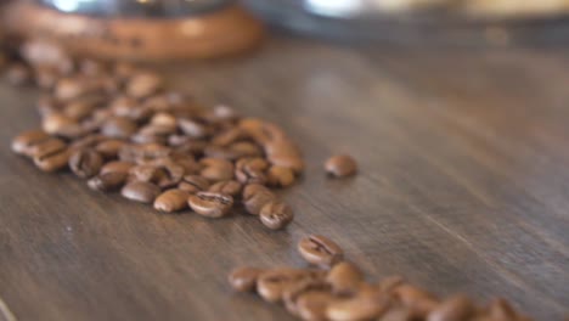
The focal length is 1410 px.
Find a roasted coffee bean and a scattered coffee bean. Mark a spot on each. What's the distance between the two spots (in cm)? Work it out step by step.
Roasted coffee bean: at (280, 282), depth ≈ 31.2 cm
Scattered coffee bean: at (320, 251), depth ≈ 32.6 cm
Gap across the image ≈ 1.1 cm
Depth gap = 32.6 - 31.2 = 1.4 cm
Straight-line distance = sqrt(gap across the image^2 + depth gap^2) = sqrt(1.1^2 + 1.4^2) = 1.8 cm
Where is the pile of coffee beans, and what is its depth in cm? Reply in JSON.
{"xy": [153, 141], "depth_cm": 37.9}
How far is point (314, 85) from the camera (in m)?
0.45
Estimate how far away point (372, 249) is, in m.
0.34
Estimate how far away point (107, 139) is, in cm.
38.1
